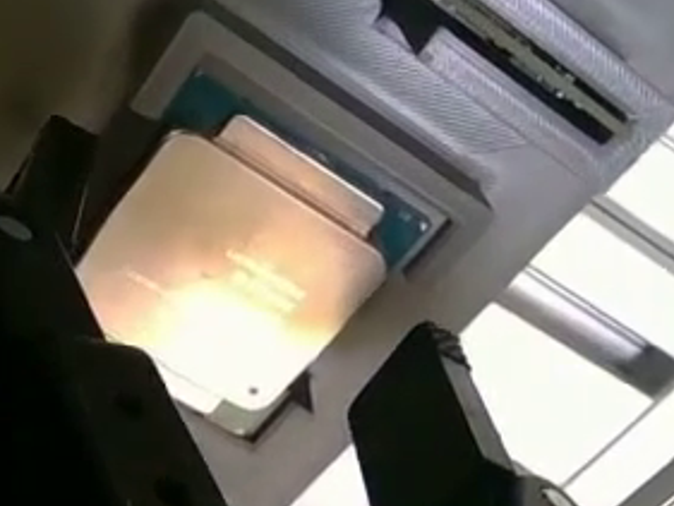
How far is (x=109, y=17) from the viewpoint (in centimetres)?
14.1

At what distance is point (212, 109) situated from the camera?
0.455 ft

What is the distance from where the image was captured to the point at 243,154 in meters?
0.14

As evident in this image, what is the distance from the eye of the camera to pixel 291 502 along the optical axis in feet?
0.63

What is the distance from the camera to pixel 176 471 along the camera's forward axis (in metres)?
0.08

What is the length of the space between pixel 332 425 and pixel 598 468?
62 millimetres

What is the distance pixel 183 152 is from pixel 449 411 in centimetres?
5.3

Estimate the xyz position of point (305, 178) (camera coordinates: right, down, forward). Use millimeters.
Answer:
(-5, -11, 145)

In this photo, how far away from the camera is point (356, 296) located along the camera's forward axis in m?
0.15

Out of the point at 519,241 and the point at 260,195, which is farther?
the point at 519,241

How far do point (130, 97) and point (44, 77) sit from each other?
14 mm

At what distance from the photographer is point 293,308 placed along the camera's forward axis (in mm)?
152

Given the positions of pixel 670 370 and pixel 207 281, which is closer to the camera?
pixel 207 281

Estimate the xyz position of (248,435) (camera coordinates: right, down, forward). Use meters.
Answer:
(-0.016, 0.033, 0.171)

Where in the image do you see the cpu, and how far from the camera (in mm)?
[226,293], 149 mm

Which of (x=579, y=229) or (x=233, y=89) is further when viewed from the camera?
(x=579, y=229)

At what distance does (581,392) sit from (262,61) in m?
0.10

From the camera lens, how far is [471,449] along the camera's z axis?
12.8cm
